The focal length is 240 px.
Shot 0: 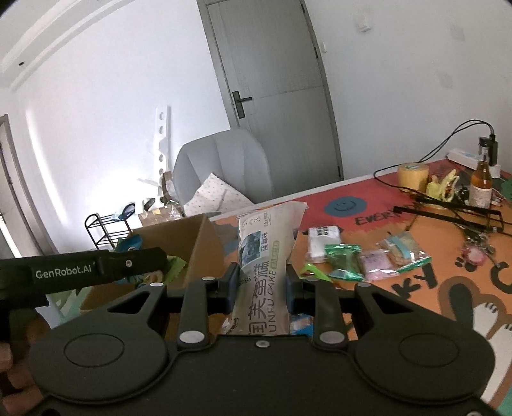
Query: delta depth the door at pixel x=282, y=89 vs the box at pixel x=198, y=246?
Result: 1490 mm.
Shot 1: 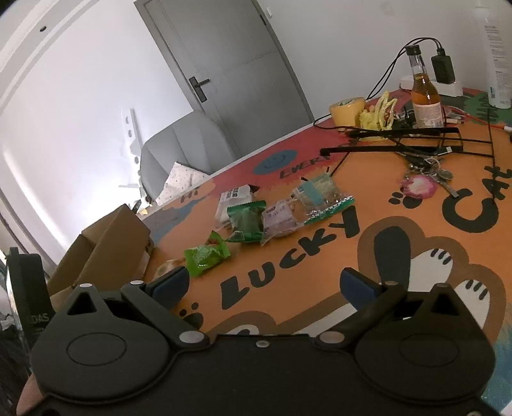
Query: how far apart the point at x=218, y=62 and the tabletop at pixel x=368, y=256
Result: 1940 mm.
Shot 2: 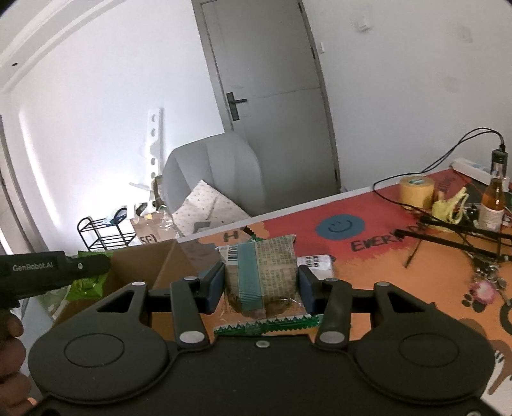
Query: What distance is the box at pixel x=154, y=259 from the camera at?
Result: 344 mm.
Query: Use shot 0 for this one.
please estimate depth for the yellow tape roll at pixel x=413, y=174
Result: 453 mm.
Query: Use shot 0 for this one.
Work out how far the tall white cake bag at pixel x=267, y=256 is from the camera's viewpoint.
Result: 131 mm.
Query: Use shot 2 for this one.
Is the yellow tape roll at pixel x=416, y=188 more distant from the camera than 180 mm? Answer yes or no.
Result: Yes.
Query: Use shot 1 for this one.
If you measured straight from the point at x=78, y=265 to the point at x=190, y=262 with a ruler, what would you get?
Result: 273 mm.
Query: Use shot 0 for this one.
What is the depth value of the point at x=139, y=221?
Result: 1957 mm.
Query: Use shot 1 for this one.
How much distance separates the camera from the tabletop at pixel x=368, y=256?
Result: 202 mm.
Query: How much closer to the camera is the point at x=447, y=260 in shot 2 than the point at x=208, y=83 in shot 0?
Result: 1439 mm.
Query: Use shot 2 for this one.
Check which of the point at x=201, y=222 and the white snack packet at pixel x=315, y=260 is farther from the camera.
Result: The point at x=201, y=222.
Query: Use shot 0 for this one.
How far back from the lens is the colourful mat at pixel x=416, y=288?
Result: 256 mm.
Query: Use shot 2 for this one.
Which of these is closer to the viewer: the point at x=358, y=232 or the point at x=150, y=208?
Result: The point at x=358, y=232.
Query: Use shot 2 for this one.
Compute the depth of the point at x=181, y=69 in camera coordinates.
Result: 1583 mm.
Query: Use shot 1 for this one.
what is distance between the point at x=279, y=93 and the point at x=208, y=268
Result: 1894 mm.
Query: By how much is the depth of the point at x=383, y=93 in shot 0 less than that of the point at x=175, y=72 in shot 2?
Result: 529 mm.
